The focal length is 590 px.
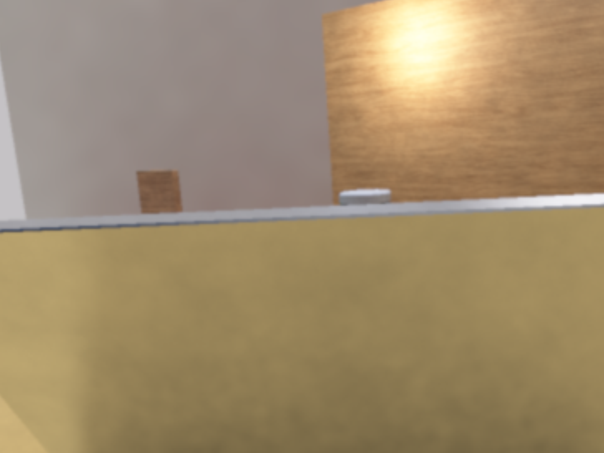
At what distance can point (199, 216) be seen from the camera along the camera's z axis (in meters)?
0.24

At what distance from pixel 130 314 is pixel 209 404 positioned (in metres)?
0.07

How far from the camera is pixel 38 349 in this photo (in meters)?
0.30

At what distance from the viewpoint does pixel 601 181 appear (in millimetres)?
1079

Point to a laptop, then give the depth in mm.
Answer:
[331,337], 276 mm

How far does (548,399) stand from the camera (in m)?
0.29

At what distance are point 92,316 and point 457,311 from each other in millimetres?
169

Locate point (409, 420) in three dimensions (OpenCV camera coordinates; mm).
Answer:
(59, 107, 313)

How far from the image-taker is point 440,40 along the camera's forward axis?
4.149 ft

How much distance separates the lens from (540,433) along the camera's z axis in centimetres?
31.0

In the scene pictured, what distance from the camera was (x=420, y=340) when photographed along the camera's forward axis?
0.27m

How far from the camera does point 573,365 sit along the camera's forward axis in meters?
0.27

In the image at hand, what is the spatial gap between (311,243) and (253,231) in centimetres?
2.4

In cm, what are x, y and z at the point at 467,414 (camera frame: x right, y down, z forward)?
(8.9, 10.1, 30.5)
